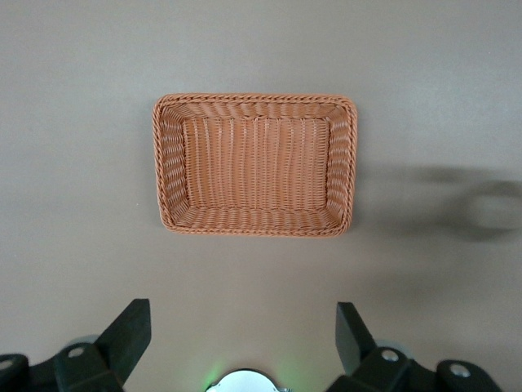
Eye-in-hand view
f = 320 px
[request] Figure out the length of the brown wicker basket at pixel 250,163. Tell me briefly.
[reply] close to 13.6 inches
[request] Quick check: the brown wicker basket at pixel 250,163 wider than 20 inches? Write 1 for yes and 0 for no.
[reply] 0
